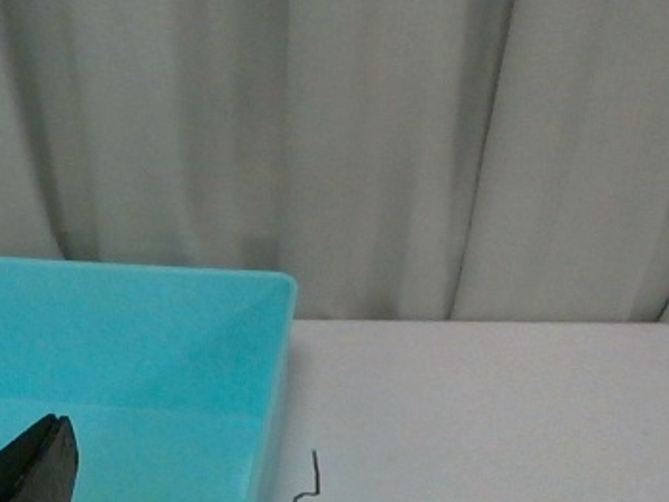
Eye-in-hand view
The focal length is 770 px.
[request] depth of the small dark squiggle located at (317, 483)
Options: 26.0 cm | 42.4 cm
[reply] 42.4 cm
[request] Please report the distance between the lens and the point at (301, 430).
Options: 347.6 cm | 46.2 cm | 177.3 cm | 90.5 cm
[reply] 46.2 cm
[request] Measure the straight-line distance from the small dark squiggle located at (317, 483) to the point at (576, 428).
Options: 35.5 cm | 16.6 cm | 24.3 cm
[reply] 16.6 cm
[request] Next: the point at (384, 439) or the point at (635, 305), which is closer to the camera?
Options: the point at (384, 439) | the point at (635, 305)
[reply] the point at (384, 439)
